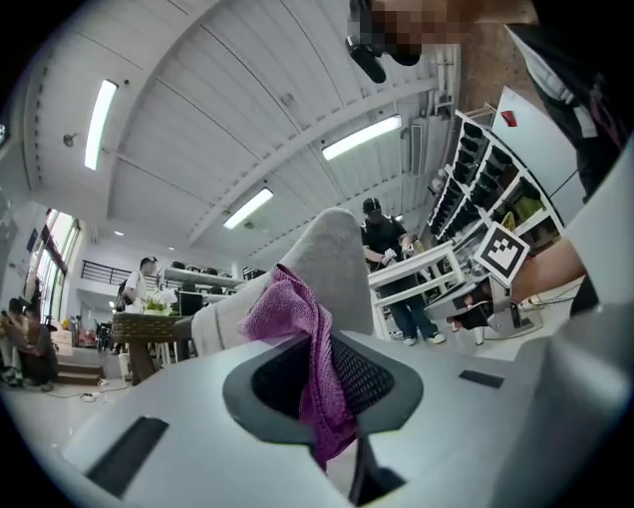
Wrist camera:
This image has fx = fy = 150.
distance from camera to the spot at <199, 167>: 1.9 m
deeper object, the spot at <272, 235> vs the spot at <282, 181>: the spot at <272, 235>
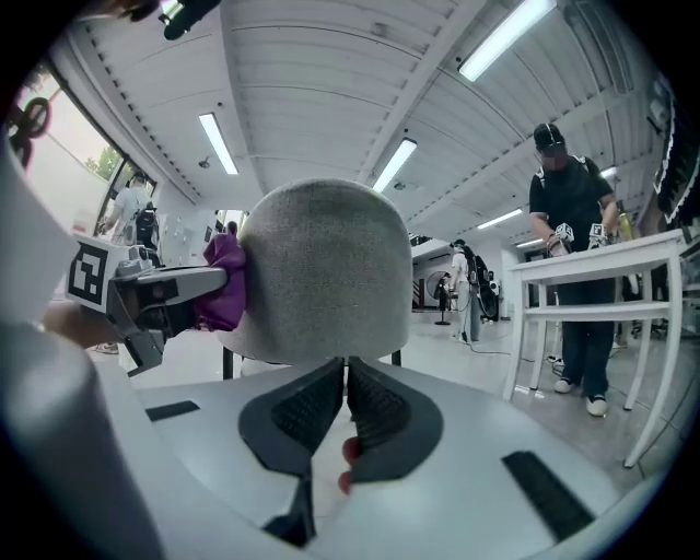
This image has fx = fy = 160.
distance from camera to the spot at <233, 190>: 3.1 m
deeper object, the cloth @ <228, 288> vs the spot at <368, 249>: the spot at <368, 249>
